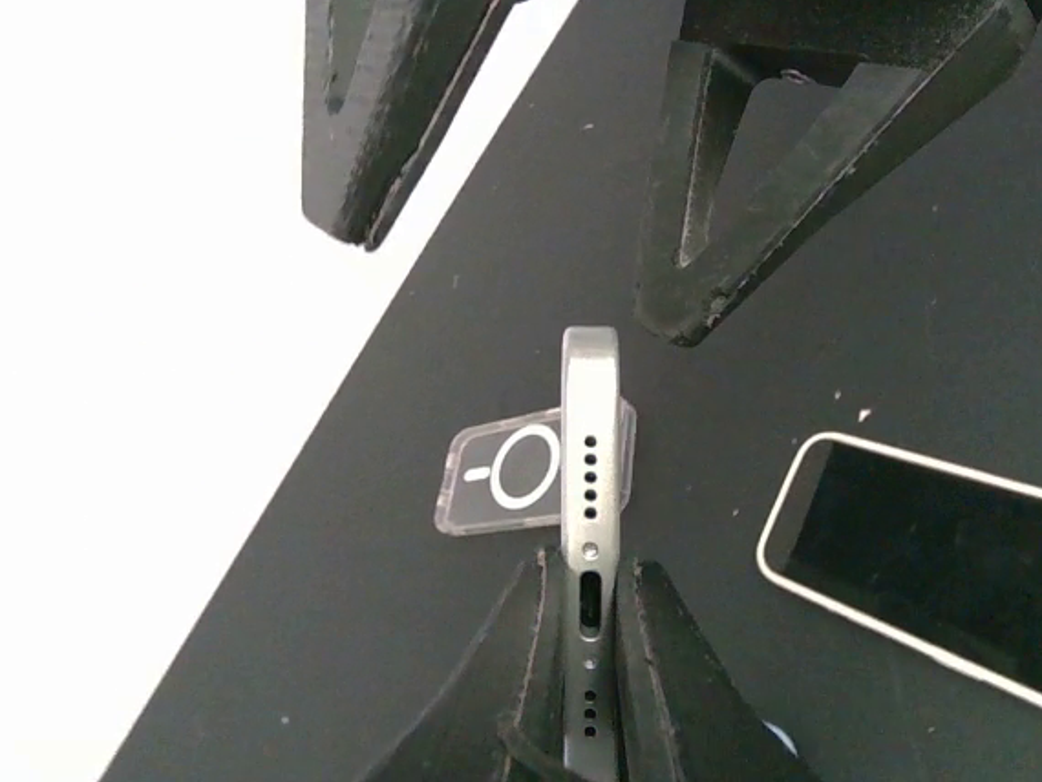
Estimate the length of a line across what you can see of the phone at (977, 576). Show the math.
Real size ≈ 7.7 cm
Opposite edges: (941, 662), (1018, 482)
Apparent size = √((1018 - 941)² + (662 - 482)²) = 196 px
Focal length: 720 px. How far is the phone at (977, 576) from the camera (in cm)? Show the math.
Depth = focal length · real size / apparent size = 720 · 7.7 / 196 = 28.3 cm
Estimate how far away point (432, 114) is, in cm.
8.2
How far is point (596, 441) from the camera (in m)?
0.091
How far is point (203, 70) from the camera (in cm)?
55.8
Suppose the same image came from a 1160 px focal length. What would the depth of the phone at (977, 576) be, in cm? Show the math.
Depth = focal length · real size / apparent size = 1160 · 7.7 / 196 = 45.6 cm
